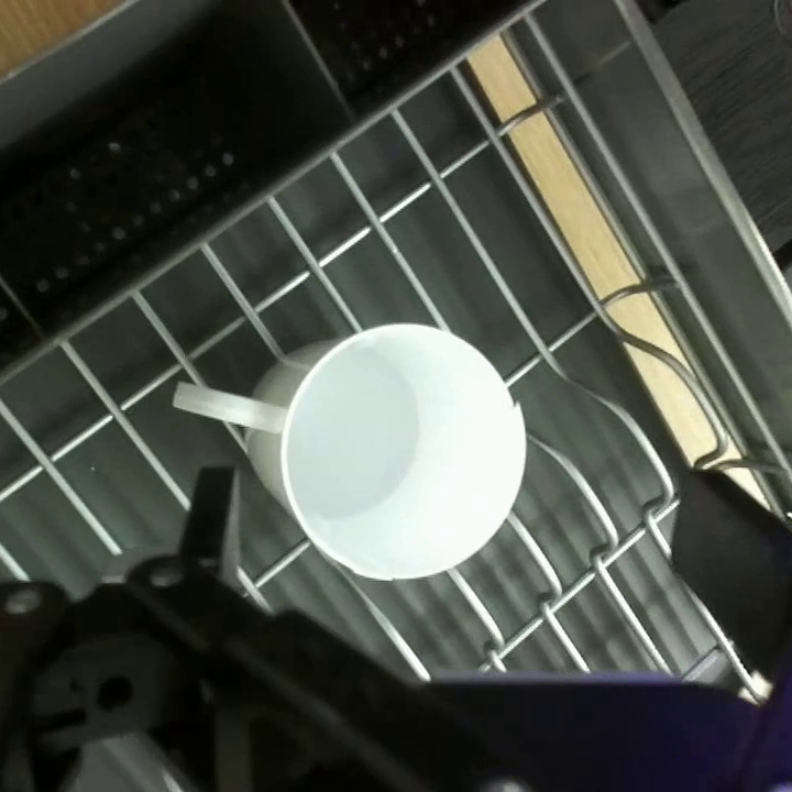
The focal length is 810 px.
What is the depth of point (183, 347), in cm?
30.5
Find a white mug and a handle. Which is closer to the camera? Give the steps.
White mug: pixel (382, 416), depth ≈ 30.4 cm
Handle: pixel (230, 408), depth ≈ 22.8 cm
Depths: 22.8 < 30.4
Closer: handle
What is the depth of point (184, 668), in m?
0.10
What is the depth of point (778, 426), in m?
0.32
